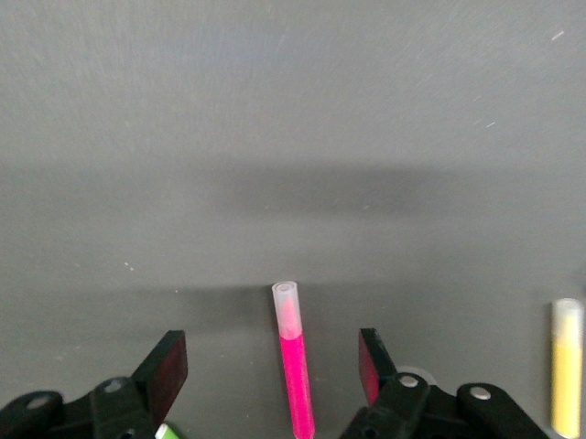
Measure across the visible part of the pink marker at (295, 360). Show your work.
Real size ≈ 1.6 cm
Edges: (282, 362), (306, 359)
Size in pixels = √((306 − 282)² + (362 − 359)²) = 24 px
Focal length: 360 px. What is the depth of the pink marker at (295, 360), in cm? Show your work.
Distance from the camera = focal length × real size ÷ size in pixels = 360 × 1.6 ÷ 24 = 24.0 cm
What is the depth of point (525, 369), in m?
0.276
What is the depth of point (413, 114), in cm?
20.5
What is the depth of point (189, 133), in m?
0.194
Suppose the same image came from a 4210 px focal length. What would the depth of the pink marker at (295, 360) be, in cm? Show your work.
Distance from the camera = focal length × real size ÷ size in pixels = 4210 × 1.6 ÷ 24 = 280.7 cm
